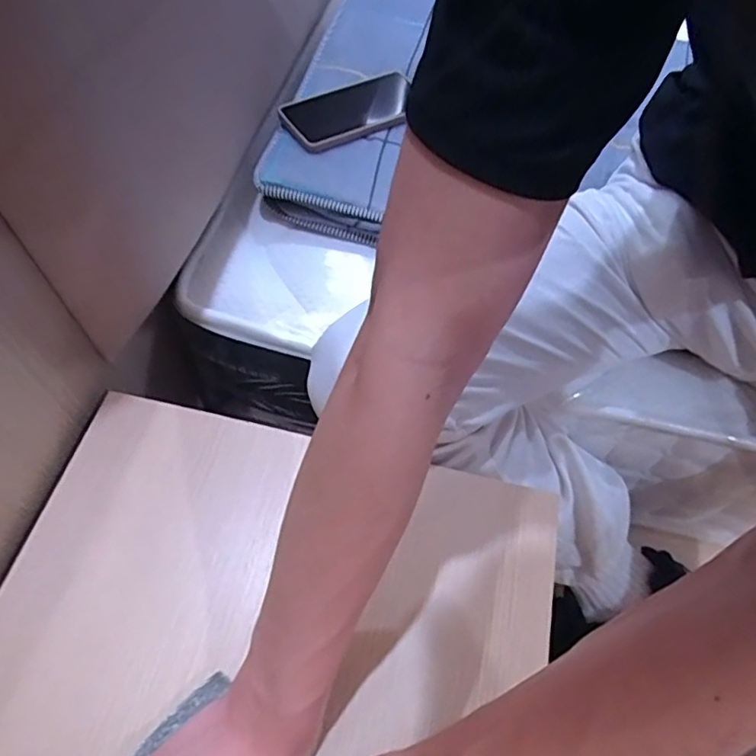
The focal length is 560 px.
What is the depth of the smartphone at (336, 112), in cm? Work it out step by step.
Edges: (281, 124), (409, 85)
True span across the line of sight ≈ 15.3 cm
Span in pixels = √((409 − 281)² + (124 − 85)²) = 134 px
Distance = focal length × true span ÷ span in pixels = 560 × 15.3 ÷ 134 = 63.9 cm
